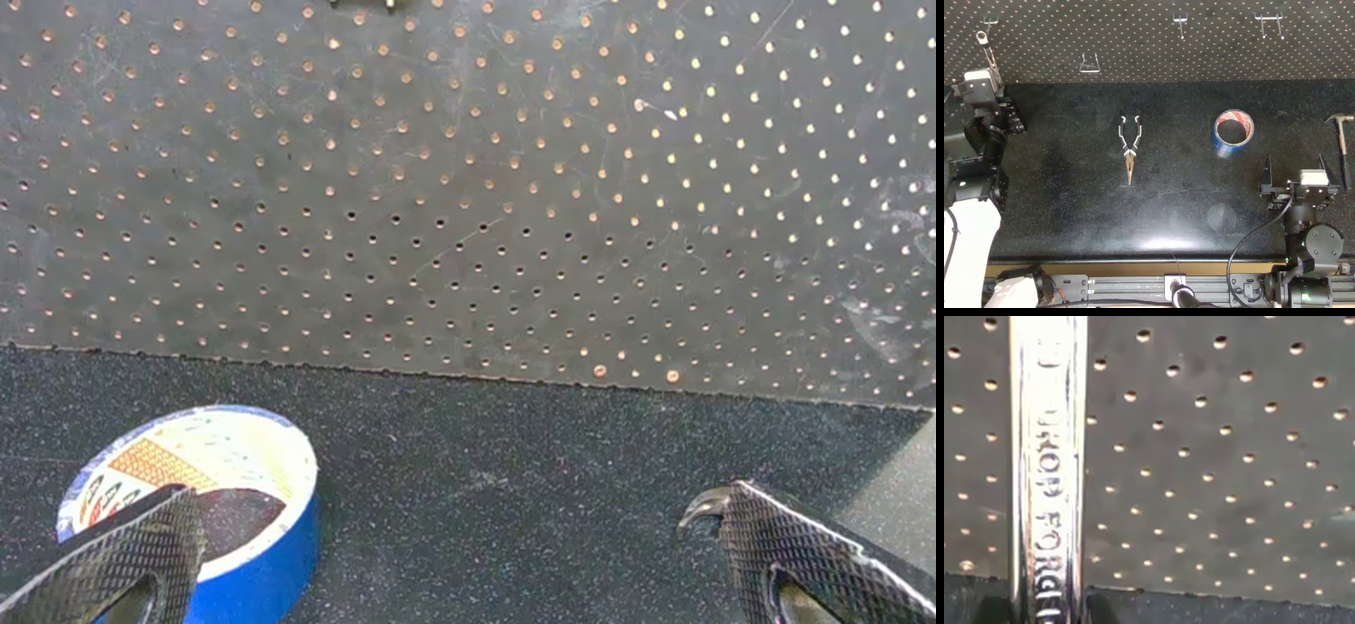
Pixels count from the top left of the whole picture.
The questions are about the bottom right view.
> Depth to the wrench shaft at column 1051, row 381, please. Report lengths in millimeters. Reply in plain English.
The distance from the camera to the wrench shaft at column 1051, row 381 is 75 mm.
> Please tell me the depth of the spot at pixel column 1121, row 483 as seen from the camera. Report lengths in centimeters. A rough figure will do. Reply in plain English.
Measured from the camera, the spot at pixel column 1121, row 483 is 24 cm away.
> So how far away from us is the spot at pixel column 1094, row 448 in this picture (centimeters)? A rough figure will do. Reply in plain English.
From the lens, the spot at pixel column 1094, row 448 is about 22 cm away.
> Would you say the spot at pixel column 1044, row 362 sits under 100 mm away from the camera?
yes
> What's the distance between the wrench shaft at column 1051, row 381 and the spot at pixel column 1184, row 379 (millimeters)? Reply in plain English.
The direct distance between the wrench shaft at column 1051, row 381 and the spot at pixel column 1184, row 379 works out to 131 mm.
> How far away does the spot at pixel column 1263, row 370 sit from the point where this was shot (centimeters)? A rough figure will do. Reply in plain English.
Along the camera's viewing axis, the spot at pixel column 1263, row 370 is 20 cm out.
